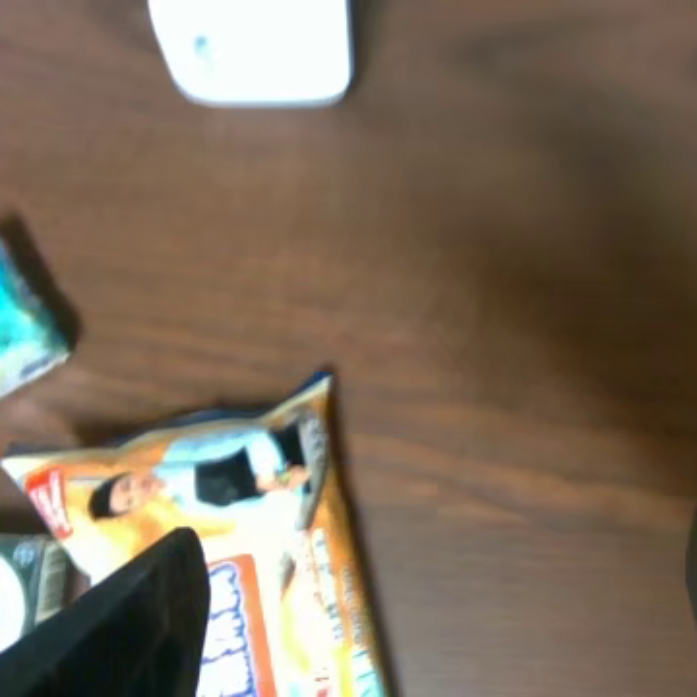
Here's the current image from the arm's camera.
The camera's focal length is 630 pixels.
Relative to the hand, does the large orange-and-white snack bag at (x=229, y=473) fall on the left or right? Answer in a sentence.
Horizontally, the large orange-and-white snack bag at (x=229, y=473) is offset from the gripper to the left.

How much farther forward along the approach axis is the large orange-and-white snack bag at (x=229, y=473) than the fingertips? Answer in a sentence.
The axial distance from the jaws to the large orange-and-white snack bag at (x=229, y=473) is 0.140 metres.

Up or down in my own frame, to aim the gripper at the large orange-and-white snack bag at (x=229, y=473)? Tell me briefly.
Go down.

